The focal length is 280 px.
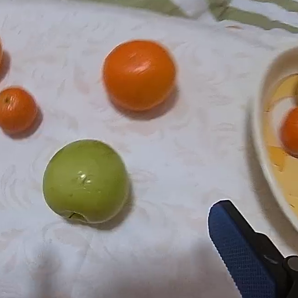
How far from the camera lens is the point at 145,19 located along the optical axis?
0.273m

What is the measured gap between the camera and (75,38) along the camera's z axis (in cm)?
25.8

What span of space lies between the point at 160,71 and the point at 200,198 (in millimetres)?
96

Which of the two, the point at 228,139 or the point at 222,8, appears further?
the point at 222,8

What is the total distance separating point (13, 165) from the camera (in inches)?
7.99

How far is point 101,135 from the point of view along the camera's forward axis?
218mm

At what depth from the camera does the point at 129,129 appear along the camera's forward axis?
222mm

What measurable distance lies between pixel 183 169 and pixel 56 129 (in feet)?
0.348

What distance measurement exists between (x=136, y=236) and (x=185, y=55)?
16.8 cm

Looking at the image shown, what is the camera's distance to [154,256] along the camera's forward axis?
186 mm

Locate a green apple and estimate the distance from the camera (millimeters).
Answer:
(85, 180), 156 millimeters

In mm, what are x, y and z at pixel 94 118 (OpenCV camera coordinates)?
(-44, -25, 224)

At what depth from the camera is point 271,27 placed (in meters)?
0.530

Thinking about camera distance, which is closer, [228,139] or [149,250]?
[149,250]

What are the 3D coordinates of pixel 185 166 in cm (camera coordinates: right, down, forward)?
(2.8, 1.3, 21.3)

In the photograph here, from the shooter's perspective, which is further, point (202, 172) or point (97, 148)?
point (202, 172)

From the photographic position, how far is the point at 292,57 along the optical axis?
231mm

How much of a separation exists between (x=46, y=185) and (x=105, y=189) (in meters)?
0.038
